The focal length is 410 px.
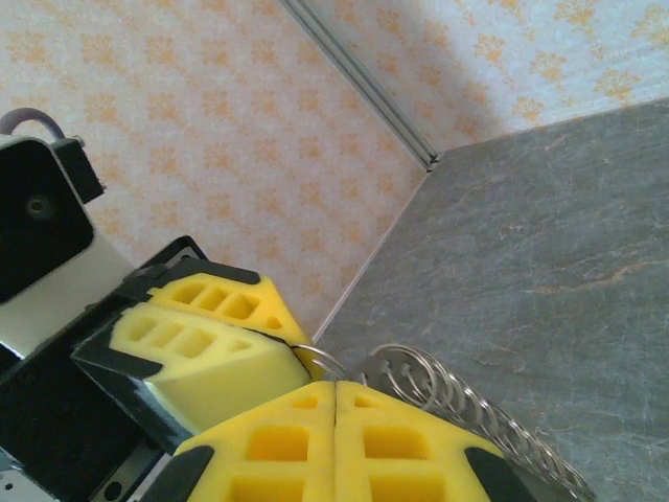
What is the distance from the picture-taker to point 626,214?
18.01 inches

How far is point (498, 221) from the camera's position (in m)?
0.611

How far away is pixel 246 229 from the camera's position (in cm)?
78.6

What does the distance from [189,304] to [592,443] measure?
36.4 centimetres

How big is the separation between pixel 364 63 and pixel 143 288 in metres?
0.814

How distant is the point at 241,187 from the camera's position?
777 millimetres

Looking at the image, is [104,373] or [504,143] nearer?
[104,373]

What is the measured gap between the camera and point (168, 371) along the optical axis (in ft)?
0.345

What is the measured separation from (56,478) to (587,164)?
62.9 cm

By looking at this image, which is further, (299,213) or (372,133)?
(372,133)

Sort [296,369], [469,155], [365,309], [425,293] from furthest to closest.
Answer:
[469,155]
[365,309]
[425,293]
[296,369]

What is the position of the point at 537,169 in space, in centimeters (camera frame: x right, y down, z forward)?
(30.3, -11.8, 61.9)

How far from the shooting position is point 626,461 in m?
0.315

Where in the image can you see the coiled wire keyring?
(450, 395)

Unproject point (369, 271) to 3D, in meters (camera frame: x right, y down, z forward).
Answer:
(0.059, 0.046, 0.785)

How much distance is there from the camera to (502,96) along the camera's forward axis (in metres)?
0.699

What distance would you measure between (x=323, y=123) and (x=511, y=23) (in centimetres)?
39.0

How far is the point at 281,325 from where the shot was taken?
0.117 m
